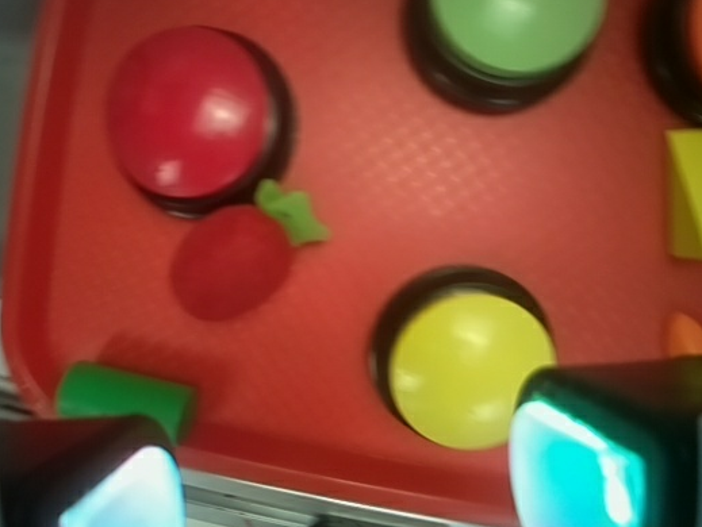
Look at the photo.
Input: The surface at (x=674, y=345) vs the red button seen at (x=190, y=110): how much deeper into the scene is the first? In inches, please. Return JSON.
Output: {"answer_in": 1.2}
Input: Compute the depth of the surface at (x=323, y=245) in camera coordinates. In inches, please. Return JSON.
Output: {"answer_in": 8.4}
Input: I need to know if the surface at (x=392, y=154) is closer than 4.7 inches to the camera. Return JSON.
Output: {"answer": false}
